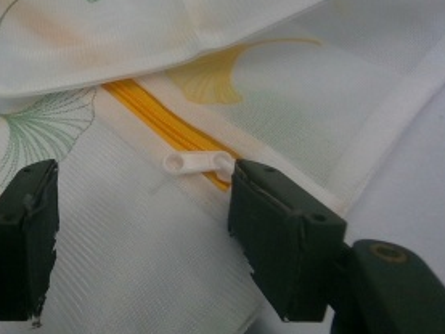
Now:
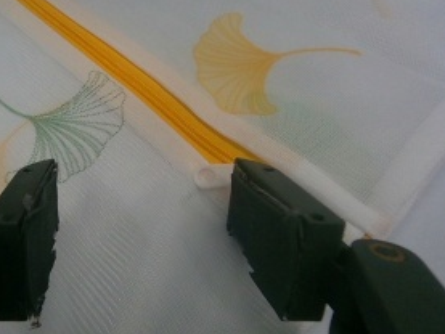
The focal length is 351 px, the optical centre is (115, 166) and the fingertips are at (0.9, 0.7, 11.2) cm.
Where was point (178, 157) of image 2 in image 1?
[147, 147]
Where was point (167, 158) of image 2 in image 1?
[137, 149]
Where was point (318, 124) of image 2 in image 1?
[281, 111]
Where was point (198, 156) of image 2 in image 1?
[166, 145]
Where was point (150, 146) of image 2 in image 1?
[120, 139]
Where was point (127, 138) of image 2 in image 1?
[98, 132]
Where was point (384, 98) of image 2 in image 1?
[341, 86]
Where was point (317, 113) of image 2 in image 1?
[279, 101]
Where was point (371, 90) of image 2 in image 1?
[330, 78]
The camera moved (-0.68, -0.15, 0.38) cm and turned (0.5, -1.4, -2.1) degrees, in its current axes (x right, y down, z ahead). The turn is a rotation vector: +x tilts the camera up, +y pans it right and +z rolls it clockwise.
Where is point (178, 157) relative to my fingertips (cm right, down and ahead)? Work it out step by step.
Same point in image 1: (147, 147)
Lens distortion: small
Without the rotation = (147, 147) rotated by (-0.5, 1.4, 2.1) degrees = (156, 151)
Disparity in x = 156 - 178 = -22 px
Pixels from centre = 156 - 115 = 41 px
Depth = (focal length · move right - pixels from centre · move ahead) / disparity = (351 · (-0.68) - 41 · 0.38) / (-22) = (-238.68 - 15.58) / (-22) = -254.26 / (-22) = 11.6 cm
Right of the camera = (x - centre x) · depth / focal length = (178 - 115) · 11.6 / 351 = 2.1 cm
Down from the camera = (y - centre y) · depth / focal length = (157 - 166) · 11.6 / 351 = -0.3 cm
From the fingertips = (right, down, depth) - fingertips = (2.1, -0.3, 11.6) - (0.9, 0.7, 11.2) = (1.2, -1.0, 0.4) cm
Would the fingertips close on that exact spot? maybe
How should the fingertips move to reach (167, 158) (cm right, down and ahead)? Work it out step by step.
Same point in image 1: (137, 149)
Lens distortion: small
Without the rotation = (137, 149) rotated by (-0.5, 1.4, 2.1) degrees = (146, 153)
Disparity in x = 146 - 167 = -21 px
Pixels from centre = 146 - 115 = 31 px
Depth = (focal length · move right - pixels from centre · move ahead) / disparity = (351 · (-0.68) - 31 · 0.38) / (-21) = (-238.68 - 11.78) / (-21) = -250.46 / (-21) = 11.9 cm
Right of the camera = (x - centre x) · depth / focal length = (167 - 115) · 11.9 / 351 = 1.8 cm
Down from the camera = (y - centre y) · depth / focal length = (158 - 166) · 11.9 / 351 = -0.3 cm
From the fingertips = (right, down, depth) - fingertips = (1.8, -0.3, 11.9) - (0.9, 0.7, 11.2) = (0.9, -1.0, 0.7) cm
Would the fingertips close on that exact spot? maybe
